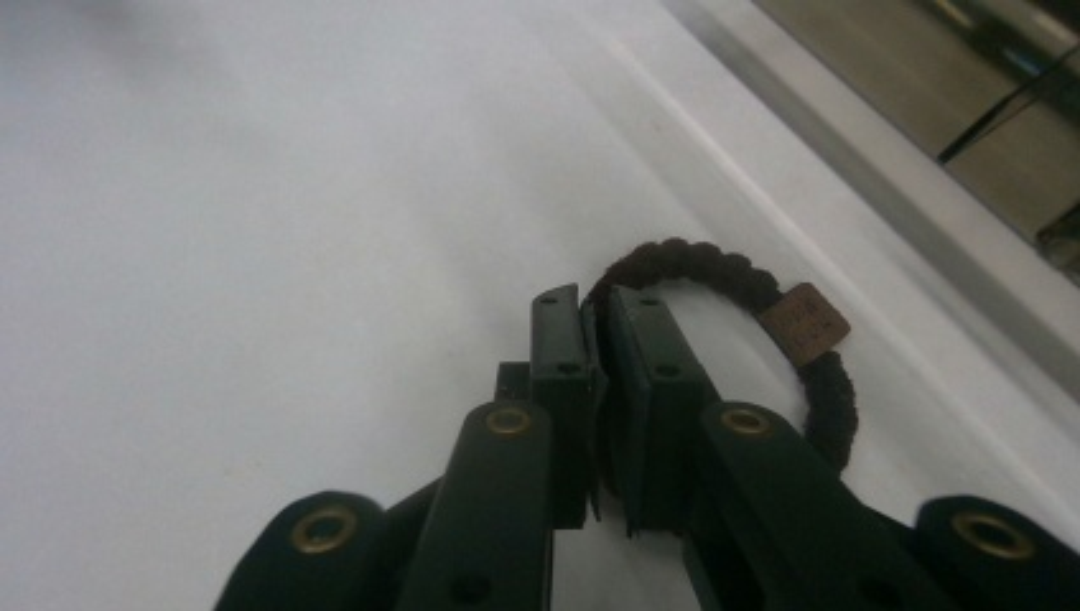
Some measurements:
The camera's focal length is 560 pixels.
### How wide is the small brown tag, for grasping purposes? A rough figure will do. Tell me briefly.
0.01 meters or so.

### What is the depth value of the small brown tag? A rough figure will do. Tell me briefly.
0.10 meters.

